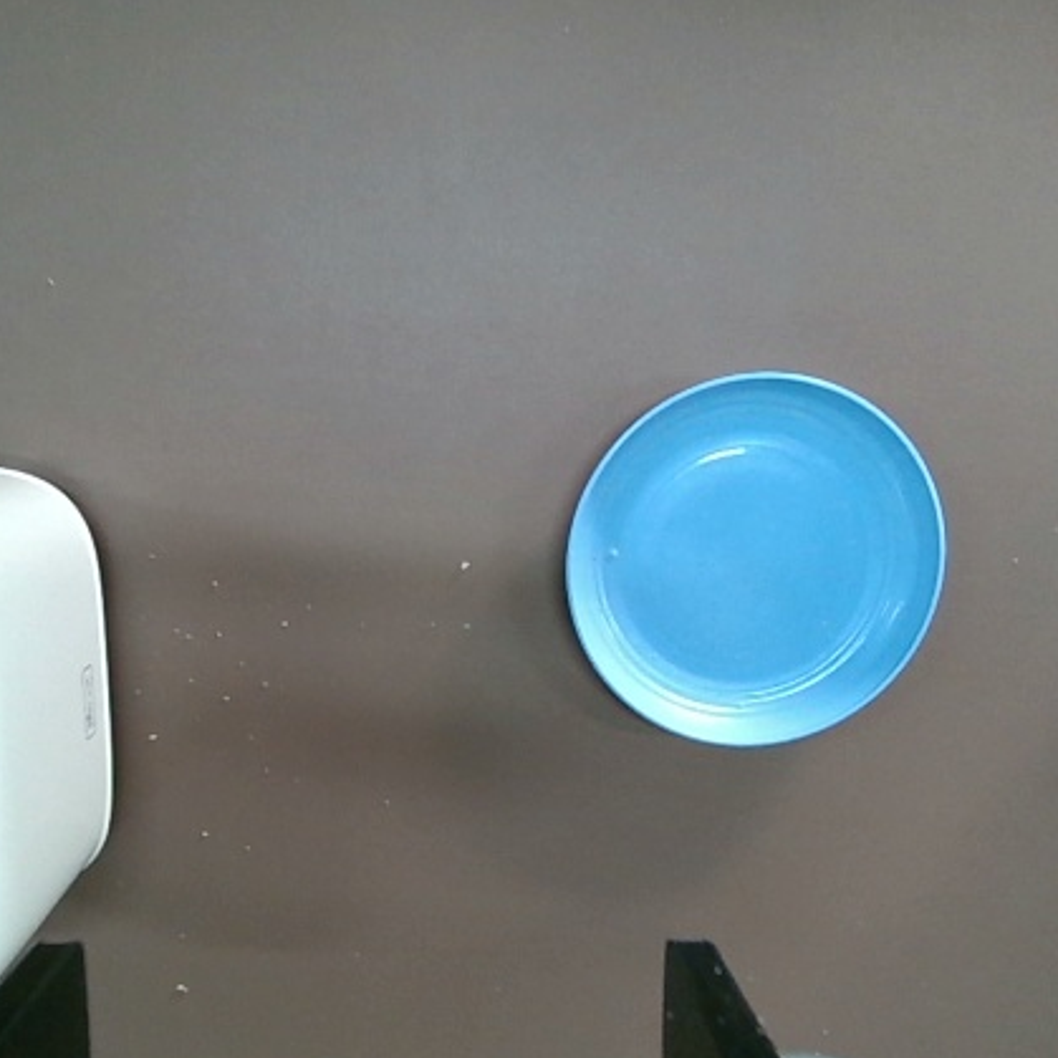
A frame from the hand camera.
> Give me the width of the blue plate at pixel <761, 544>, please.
About 197 mm.
